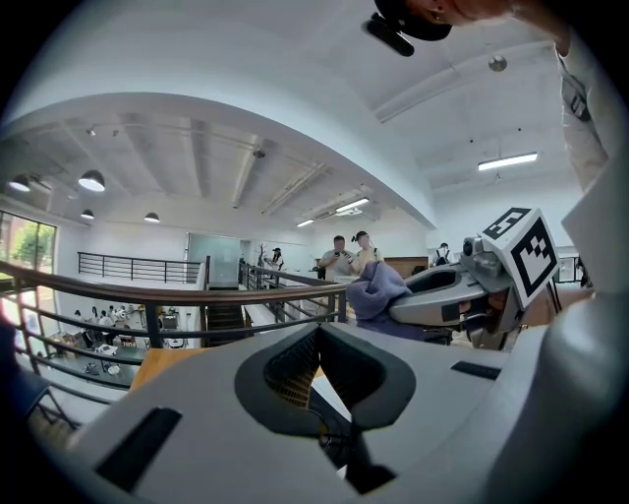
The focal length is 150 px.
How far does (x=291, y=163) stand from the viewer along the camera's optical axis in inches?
131.67

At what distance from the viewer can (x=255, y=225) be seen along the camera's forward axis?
5854mm

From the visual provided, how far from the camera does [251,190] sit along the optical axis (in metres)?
4.63

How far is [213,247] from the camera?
5467 mm

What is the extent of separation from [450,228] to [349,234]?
3.34 meters

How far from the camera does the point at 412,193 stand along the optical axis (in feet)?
7.30

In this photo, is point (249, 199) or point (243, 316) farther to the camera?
point (249, 199)

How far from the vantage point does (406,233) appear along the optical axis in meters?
4.03

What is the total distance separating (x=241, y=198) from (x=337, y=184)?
3619mm

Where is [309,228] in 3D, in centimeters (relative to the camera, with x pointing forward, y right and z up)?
(635.9, -26.5, 93.5)

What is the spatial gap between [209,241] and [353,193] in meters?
5.79

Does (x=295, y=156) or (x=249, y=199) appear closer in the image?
(x=295, y=156)

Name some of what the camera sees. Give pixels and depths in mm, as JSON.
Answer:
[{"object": "cloth", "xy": [378, 288], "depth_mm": 143}]

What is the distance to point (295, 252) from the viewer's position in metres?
5.82

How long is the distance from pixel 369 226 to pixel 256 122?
4835 millimetres

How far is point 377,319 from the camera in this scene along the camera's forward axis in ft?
0.49

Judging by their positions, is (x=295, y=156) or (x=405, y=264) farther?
(x=405, y=264)

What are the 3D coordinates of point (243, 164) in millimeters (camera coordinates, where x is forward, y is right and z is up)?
(3400, -1909, 2274)
